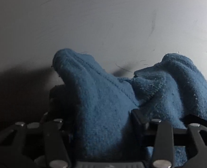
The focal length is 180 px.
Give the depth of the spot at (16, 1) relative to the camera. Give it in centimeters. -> It's 17.2 centimeters away.
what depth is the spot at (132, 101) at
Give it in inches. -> About 6.0 inches.
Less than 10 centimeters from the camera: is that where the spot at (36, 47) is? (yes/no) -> No
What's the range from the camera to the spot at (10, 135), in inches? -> The depth is 3.3 inches.
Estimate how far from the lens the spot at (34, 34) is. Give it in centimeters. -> Around 20.6 centimeters.
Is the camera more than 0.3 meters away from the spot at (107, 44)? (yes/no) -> No
